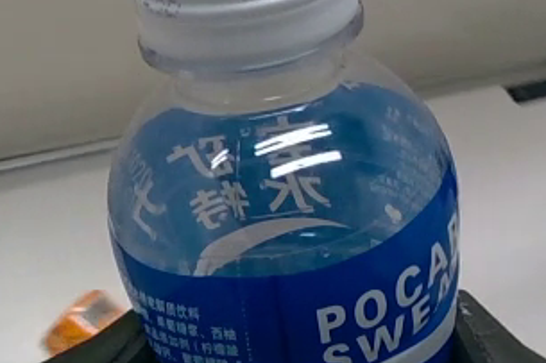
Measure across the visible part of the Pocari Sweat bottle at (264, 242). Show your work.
Actual span ≈ 5.1 cm
Opposite edges: (113, 242), (455, 242)
Span in pixels = 455 - 113 = 342 px
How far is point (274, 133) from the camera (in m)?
0.096
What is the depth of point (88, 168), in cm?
71.3
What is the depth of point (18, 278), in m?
0.630
